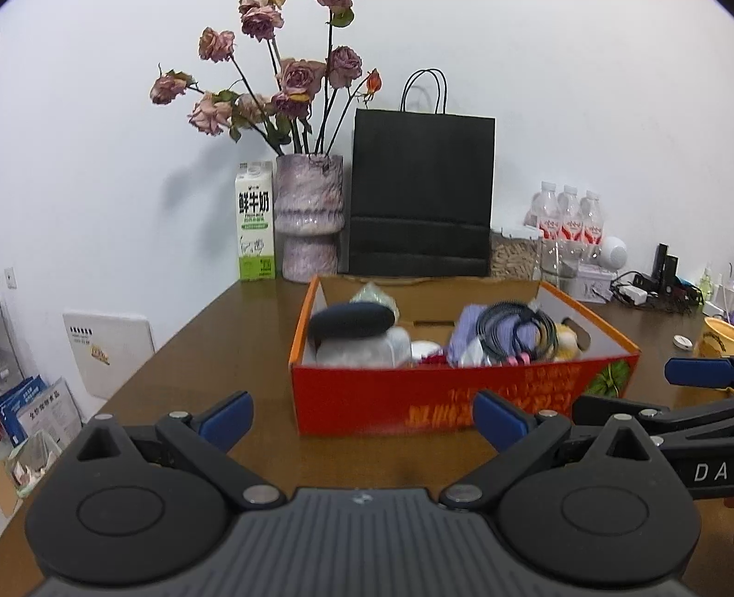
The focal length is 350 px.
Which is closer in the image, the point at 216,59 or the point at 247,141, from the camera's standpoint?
the point at 216,59

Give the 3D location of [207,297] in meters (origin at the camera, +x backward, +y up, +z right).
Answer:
(-0.788, 0.005, -0.392)

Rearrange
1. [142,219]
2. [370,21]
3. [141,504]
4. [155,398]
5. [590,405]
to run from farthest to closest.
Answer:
[142,219]
[370,21]
[155,398]
[590,405]
[141,504]

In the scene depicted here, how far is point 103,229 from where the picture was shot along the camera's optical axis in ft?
2.42

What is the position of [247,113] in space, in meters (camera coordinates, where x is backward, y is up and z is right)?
(-0.554, 0.346, -0.221)

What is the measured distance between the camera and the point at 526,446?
0.08 m

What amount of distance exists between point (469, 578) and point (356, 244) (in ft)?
1.95

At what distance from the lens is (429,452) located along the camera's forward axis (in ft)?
0.82

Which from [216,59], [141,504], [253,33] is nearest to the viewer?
[141,504]

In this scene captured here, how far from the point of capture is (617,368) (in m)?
0.26

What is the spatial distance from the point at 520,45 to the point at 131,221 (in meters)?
1.02

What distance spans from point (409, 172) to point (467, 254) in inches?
7.06

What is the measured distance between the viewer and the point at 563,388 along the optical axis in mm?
257

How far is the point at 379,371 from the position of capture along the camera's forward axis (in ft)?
0.78

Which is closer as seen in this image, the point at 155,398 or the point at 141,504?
the point at 141,504

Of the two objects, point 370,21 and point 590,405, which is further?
point 370,21

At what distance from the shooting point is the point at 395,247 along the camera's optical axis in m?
0.61

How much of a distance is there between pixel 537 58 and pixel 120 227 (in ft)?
3.60

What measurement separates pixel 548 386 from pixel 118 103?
1.06m

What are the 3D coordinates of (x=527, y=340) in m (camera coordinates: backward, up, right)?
(-0.327, -0.043, 0.165)

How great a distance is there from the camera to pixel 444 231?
0.60 meters

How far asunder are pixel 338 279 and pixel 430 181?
0.865ft

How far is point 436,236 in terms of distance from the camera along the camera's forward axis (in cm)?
60.1
